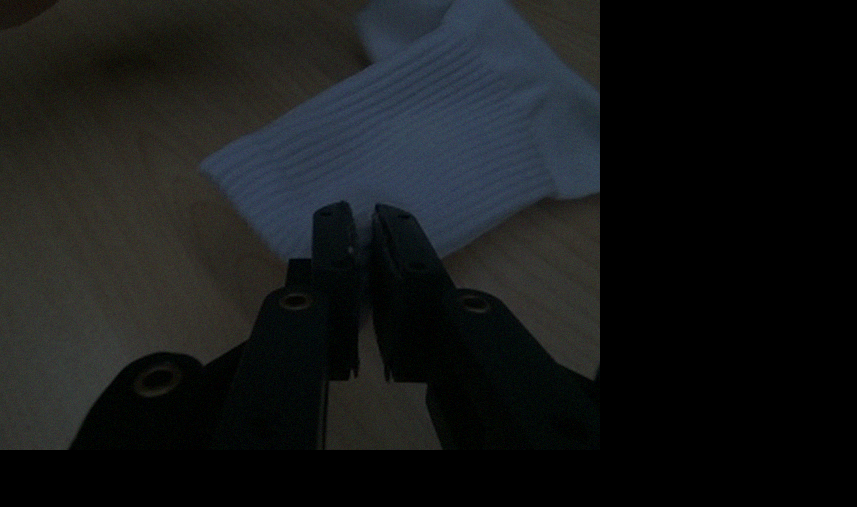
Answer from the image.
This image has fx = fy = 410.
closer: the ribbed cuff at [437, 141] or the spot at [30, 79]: ribbed cuff at [437, 141]
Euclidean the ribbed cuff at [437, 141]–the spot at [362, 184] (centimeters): 3.2
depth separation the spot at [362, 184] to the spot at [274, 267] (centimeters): 2.1
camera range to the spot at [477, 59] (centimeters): 14.6
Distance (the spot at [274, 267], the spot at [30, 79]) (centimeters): 15.4
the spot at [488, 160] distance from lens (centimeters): 13.0
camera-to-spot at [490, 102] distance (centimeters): 14.1
